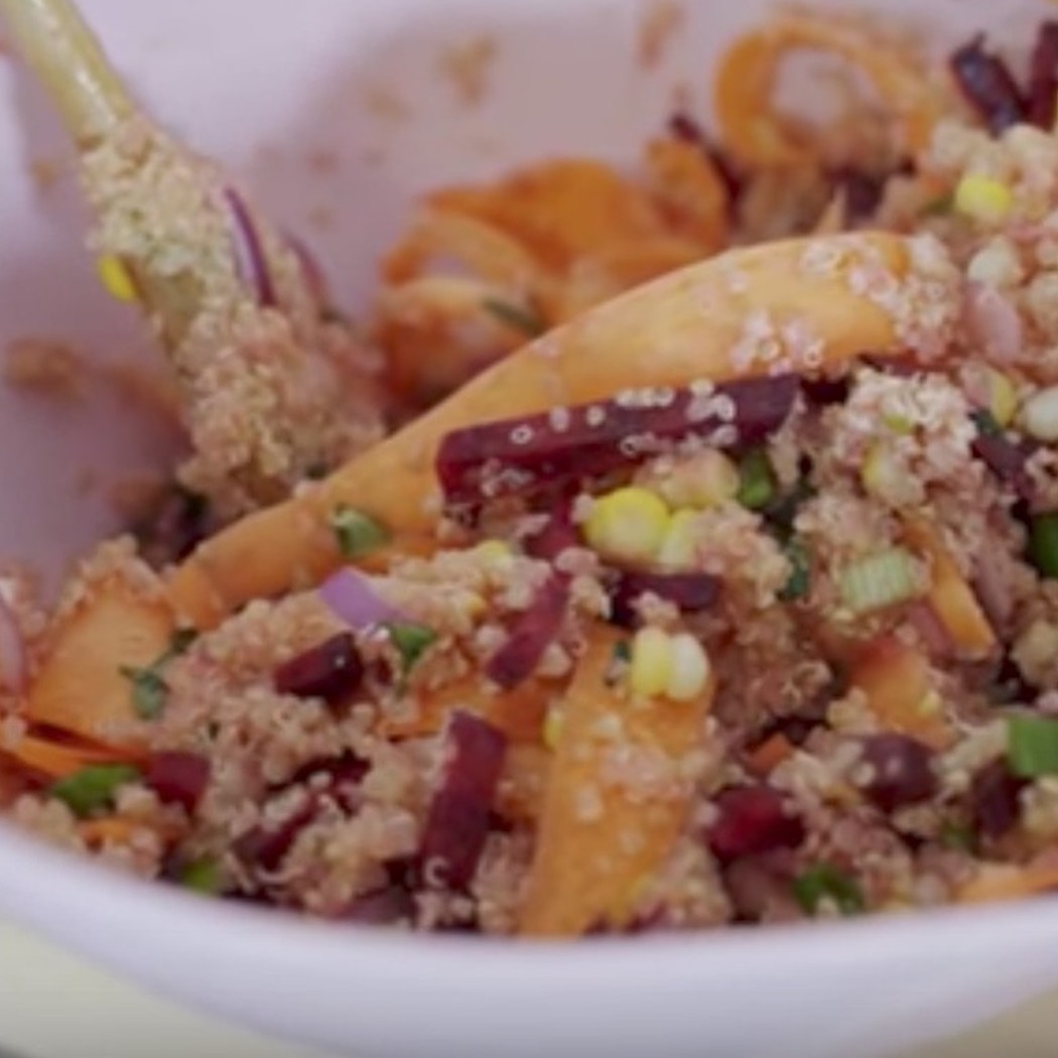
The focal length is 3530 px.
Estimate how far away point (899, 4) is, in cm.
45.2
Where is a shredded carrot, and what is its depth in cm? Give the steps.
Location: (543, 385)
Edges: (169, 589), (896, 238)
Size in pixels = √((896 - 169)² + (589 - 238)²) = 807 px
Actual size ≈ 8.9 cm
Depth = focal length × actual size / size in pixels = 3530 × 8.9 / 807 = 38.9 cm
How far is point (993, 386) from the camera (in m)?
0.386
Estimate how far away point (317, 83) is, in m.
0.455
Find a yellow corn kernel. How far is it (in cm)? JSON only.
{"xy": [628, 524], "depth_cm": 37.1}
